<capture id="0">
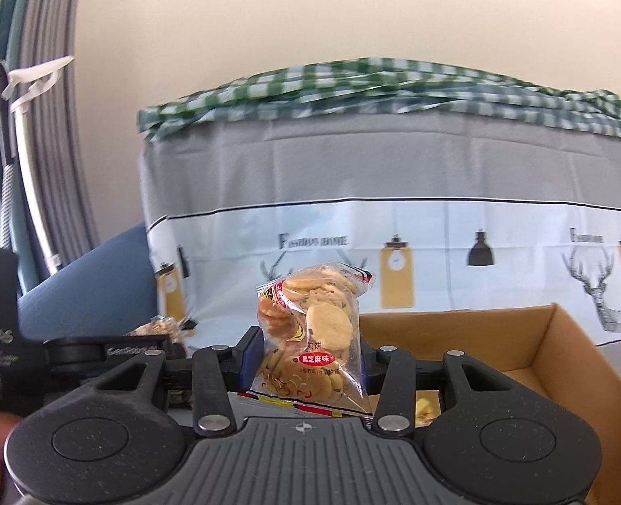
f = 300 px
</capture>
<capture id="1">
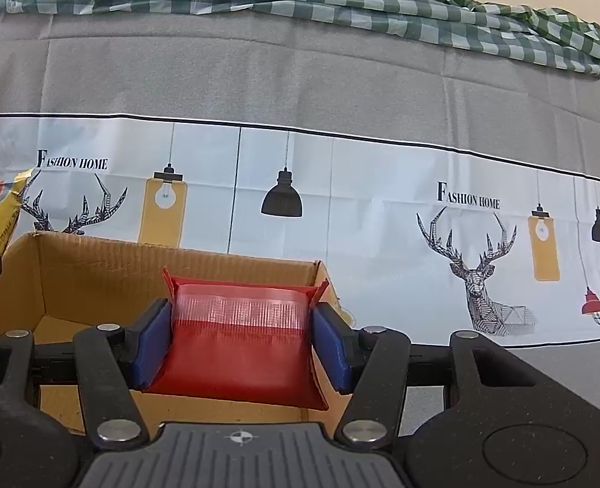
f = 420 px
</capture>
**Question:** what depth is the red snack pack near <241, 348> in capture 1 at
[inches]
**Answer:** 4.9 inches

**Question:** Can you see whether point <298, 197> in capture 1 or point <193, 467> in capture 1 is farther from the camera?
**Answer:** point <298, 197> in capture 1

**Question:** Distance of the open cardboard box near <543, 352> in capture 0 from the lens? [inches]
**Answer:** 11.7 inches

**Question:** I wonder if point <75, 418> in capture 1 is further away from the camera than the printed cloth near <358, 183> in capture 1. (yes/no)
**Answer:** no

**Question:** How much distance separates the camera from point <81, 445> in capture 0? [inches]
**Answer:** 1.5 inches

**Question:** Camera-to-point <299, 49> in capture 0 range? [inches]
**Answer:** 24.7 inches

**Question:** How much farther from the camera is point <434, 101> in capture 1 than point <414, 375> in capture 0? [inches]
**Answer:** 21.0 inches

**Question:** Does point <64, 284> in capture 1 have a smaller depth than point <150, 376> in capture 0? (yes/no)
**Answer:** no

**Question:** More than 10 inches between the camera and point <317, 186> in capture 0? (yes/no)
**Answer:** yes

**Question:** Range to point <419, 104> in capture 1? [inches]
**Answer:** 23.9 inches

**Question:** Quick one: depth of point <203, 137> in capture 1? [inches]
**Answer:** 22.4 inches

